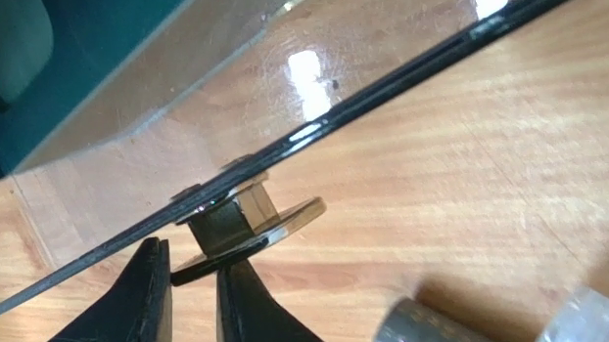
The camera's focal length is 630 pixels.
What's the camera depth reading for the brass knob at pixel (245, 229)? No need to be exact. That's 13 centimetres.
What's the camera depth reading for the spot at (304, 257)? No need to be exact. That's 30 centimetres.
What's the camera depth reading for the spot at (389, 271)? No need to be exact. That's 27 centimetres.
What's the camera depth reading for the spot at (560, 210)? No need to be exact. That's 22 centimetres.
